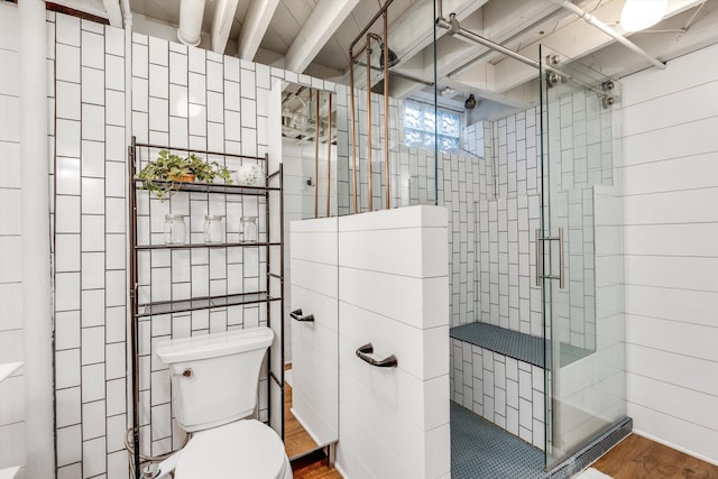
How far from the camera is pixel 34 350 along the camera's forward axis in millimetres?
1329

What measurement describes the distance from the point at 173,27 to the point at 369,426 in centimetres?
237

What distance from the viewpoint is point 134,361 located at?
1.38 meters

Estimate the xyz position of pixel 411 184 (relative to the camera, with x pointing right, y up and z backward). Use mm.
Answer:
(208, 219, -1312)

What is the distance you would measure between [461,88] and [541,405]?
2.16m

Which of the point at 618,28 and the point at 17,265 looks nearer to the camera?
the point at 17,265

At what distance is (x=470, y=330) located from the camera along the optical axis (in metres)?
2.79

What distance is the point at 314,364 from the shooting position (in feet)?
6.19

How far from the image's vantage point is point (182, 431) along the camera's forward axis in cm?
164

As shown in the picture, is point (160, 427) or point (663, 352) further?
point (663, 352)

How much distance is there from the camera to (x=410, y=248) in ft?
3.90

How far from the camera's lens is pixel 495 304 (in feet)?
9.60

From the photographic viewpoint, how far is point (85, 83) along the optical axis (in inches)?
57.5

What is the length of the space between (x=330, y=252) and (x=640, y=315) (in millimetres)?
1971

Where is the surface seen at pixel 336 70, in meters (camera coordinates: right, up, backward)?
(-0.17, 1.25, -2.43)

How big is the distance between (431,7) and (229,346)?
164 centimetres

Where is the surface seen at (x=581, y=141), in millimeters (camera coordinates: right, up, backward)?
(1266, 555, -1872)

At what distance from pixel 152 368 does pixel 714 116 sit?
10.4 feet

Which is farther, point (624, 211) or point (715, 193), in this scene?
point (624, 211)

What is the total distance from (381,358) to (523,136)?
2.44 meters

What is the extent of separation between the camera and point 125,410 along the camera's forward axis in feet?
5.00
